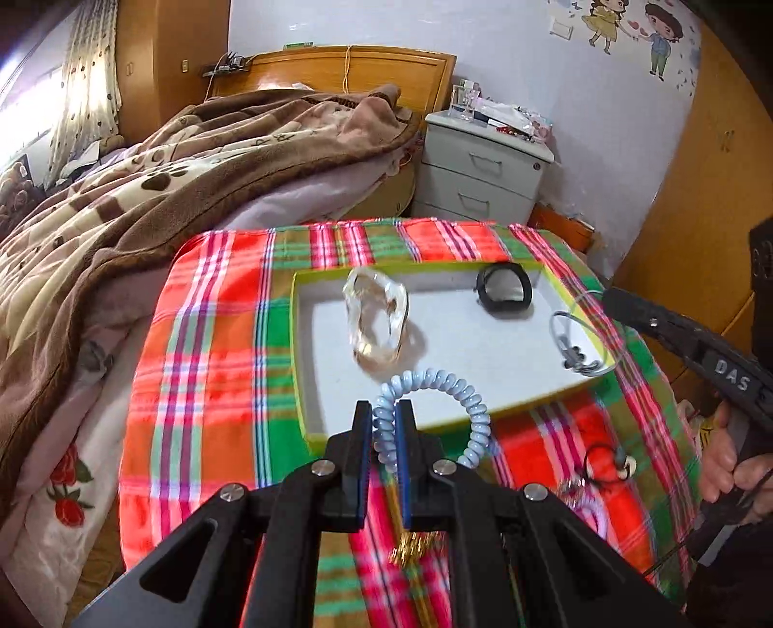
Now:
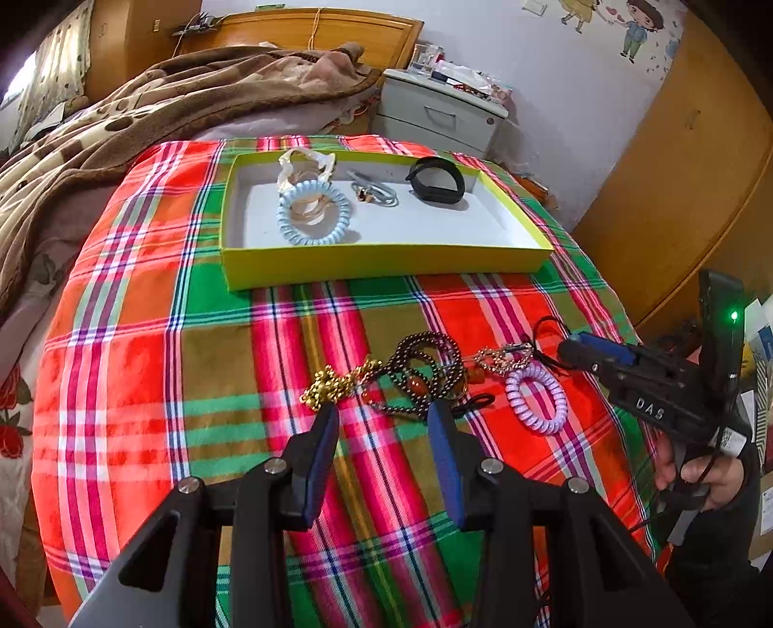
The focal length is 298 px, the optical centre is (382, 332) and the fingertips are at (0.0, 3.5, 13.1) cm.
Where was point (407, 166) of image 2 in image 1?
[474, 273]
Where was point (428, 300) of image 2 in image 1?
[499, 452]
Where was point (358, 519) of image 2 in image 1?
out of view
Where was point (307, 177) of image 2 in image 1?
[374, 307]
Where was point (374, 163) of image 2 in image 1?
[440, 272]
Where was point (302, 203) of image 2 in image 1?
[375, 349]
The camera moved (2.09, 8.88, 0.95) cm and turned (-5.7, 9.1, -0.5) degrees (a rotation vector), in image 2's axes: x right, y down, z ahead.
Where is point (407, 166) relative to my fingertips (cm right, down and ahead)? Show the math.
Match in image 1: (474, 273)
Lens distortion: too large to triangulate
Depth ≈ 28.5 cm
Right of the camera ≈ 2.7 cm
Down from the camera ≈ -17.9 cm
From the fingertips = (right, down, depth) - fingertips = (2.7, -17.9, 28.5) - (0.0, 3.5, 13.1) = (2.7, -21.4, 15.4) cm
Would closing now pinch that exact spot? no
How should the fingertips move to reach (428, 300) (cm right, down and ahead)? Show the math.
Match in image 1: (499, 452)
Lens distortion: too large to triangulate
Depth ≈ 20.1 cm
Right of the camera = (x - centre x) * depth / focal length = (428 - 382) * 20.1 / 298 = 3.1 cm
Down from the camera = (y - centre y) * depth / focal length = (300 - 332) * 20.1 / 298 = -2.2 cm
From the fingertips = (right, down, depth) - fingertips = (3.1, -2.2, 20.1) - (0.0, 3.5, 13.1) = (3.1, -5.7, 7.0) cm
Would closing now pinch that exact spot? no
